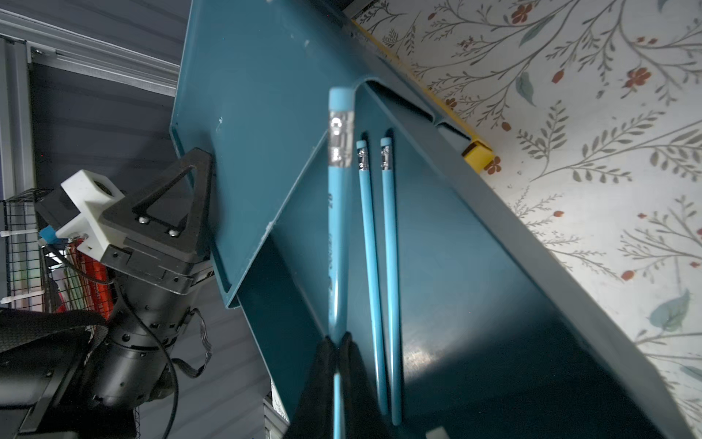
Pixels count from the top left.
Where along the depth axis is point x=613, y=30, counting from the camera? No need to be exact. About 19 cm.
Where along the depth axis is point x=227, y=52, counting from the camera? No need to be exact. About 17 cm.
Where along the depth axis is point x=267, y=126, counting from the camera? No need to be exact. About 14 cm.
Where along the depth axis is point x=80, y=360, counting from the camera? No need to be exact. About 20 cm.
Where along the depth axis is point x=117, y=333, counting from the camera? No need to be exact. About 21 cm.
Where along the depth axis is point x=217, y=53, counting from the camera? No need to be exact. About 18 cm.
